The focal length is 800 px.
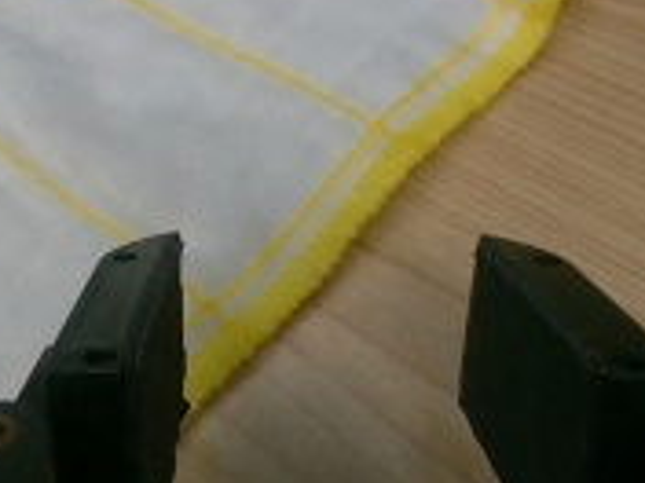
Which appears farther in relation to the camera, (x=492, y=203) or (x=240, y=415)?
(x=492, y=203)

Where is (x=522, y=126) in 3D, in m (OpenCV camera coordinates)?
(0.037, -0.022, 0.155)

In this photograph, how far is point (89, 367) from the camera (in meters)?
0.07

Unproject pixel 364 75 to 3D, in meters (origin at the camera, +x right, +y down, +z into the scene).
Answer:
(0.008, -0.033, 0.160)

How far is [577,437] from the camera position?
0.240 ft

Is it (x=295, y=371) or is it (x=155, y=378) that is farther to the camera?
(x=295, y=371)

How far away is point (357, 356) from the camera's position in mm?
127

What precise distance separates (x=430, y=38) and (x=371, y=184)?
0.131 ft

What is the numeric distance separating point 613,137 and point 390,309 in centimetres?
5.8

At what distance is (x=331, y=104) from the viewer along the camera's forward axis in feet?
0.51

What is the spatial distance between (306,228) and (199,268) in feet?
0.07

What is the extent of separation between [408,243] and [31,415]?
0.09 metres

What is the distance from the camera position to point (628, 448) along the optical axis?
72mm

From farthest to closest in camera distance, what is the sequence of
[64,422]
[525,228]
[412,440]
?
[525,228]
[412,440]
[64,422]

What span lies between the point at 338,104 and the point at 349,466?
7.1 cm

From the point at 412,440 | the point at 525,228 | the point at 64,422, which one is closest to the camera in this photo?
the point at 64,422

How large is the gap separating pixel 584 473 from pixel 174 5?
5.17 inches

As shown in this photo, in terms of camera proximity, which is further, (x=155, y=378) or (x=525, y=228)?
(x=525, y=228)

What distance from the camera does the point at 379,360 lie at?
0.13 meters

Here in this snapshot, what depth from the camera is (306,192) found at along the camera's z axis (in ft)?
0.47

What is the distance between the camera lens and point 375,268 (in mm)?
136

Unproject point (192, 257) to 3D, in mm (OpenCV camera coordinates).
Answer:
(-22, 3, 135)

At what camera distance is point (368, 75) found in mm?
160
